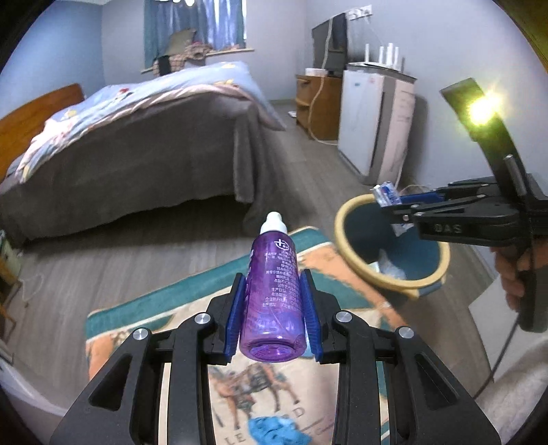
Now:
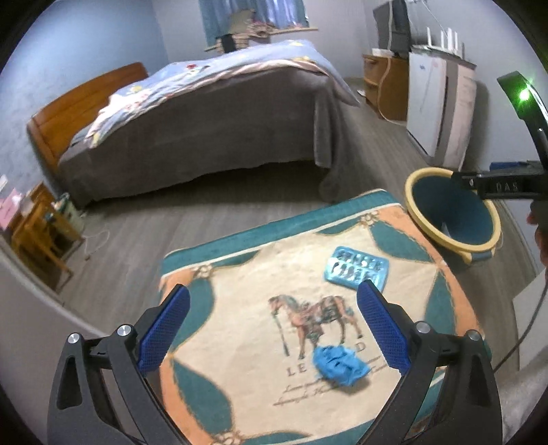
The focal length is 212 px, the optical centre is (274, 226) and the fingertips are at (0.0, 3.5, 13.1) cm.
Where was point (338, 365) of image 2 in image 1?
[276, 438]
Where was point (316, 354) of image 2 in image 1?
[251, 425]
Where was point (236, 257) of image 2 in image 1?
[152, 323]
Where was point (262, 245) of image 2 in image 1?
[176, 308]
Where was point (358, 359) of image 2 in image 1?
[296, 430]
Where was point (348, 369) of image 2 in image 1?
[287, 441]
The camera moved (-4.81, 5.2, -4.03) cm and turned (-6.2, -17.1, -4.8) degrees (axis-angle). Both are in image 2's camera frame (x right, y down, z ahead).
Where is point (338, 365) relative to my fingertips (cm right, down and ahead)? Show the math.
Same point in image 1: (276, 438)
Lens distortion: too large to triangulate
Estimated depth ~ 20.7 cm
Right of the camera ~ 7.8 cm
Down from the camera ~ 16.9 cm
Offset = (right, down, depth) - fingertips = (7.8, 16.9, 20.7) - (0.0, 3.5, 13.1) = (7.8, 13.4, 7.6) cm
Between the fingers? no
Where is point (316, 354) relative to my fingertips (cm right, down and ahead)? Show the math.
Same point in image 1: (251, 425)
Lens distortion: too large to triangulate
Estimated depth ~ 23.3 cm
Right of the camera ~ 5.5 cm
Down from the camera ~ 16.5 cm
Offset = (right, down, depth) - fingertips = (5.5, 16.5, 23.3) - (0.0, 3.5, 13.1) = (5.5, 13.0, 10.2) cm
Between the fingers? no
